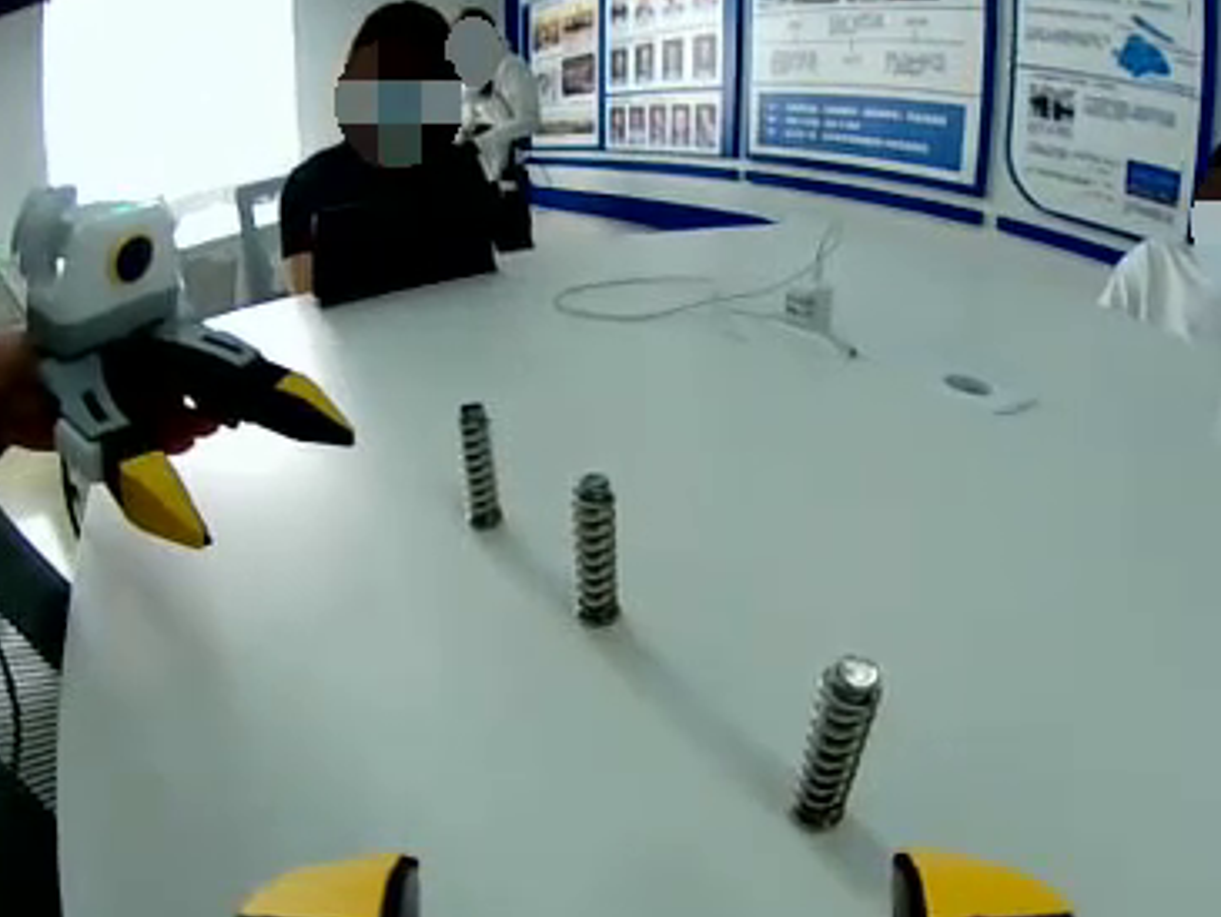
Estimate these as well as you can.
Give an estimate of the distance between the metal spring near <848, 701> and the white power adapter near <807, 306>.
489 mm.
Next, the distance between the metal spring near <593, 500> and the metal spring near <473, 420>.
90 mm.
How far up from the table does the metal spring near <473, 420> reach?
54 mm.
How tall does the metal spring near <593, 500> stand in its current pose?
56 mm.
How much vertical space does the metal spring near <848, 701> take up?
58 mm.
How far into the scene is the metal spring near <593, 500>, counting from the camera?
236 mm.
